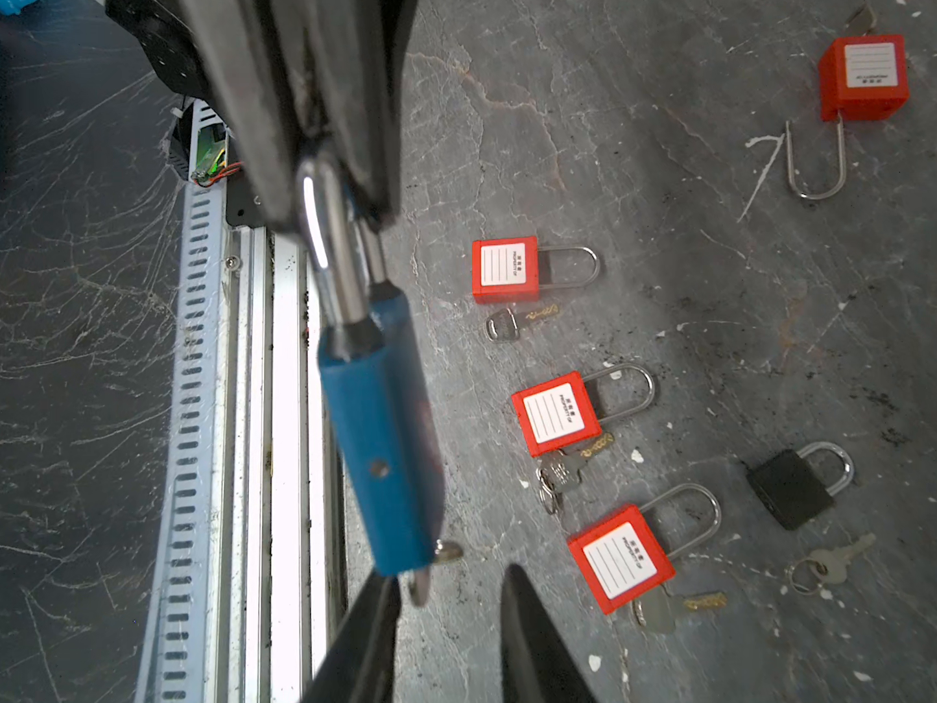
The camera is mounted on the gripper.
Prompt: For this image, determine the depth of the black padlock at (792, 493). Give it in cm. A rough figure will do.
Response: 24 centimeters

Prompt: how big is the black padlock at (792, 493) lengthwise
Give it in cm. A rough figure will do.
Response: 5 centimeters

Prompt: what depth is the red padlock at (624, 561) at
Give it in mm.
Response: 243 millimeters

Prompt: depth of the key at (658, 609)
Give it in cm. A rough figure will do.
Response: 25 centimeters

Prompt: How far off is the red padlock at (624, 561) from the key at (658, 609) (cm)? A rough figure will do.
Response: 4 centimeters

